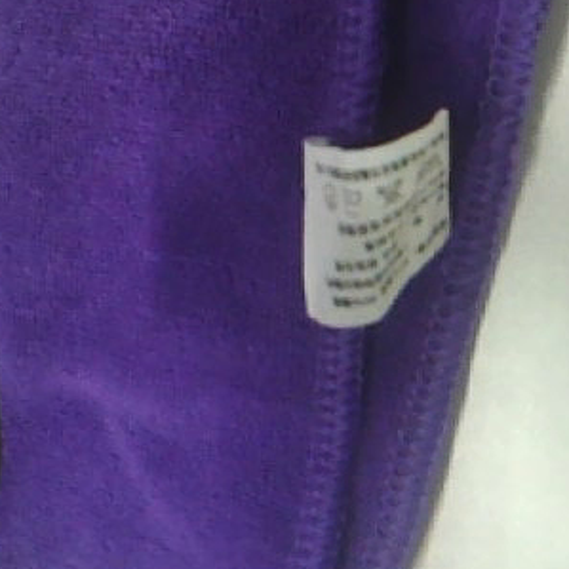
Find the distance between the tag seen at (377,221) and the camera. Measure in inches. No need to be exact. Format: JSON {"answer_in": 5}
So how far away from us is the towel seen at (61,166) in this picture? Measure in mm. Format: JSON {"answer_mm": 162}
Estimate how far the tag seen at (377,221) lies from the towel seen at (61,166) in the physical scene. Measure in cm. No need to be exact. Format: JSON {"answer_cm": 6}
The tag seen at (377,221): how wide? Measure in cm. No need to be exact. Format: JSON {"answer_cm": 2}
